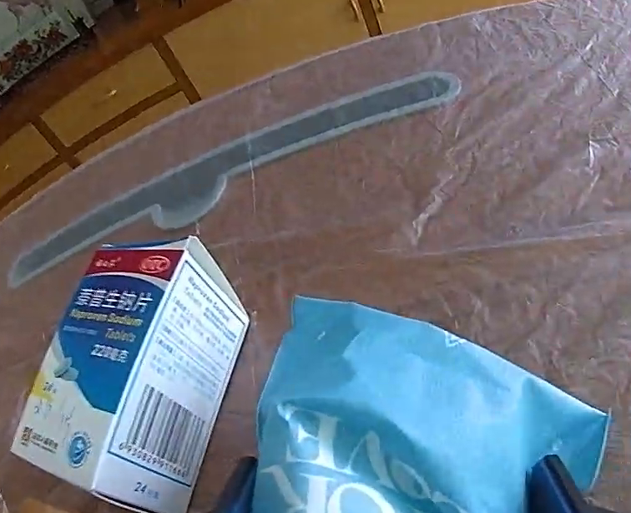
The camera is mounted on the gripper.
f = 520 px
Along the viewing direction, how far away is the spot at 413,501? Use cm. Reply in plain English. That's 8.5cm.
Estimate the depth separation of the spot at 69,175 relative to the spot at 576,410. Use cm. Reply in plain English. by 20.7cm
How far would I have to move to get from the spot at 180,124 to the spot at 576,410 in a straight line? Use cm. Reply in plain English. Close to 25.1cm.
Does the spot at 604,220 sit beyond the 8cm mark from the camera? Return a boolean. true
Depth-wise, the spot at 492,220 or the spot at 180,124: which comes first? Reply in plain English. The spot at 492,220 is closest.
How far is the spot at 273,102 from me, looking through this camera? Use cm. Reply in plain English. 25.7cm or so.
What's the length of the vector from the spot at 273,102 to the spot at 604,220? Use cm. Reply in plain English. Around 17.1cm.
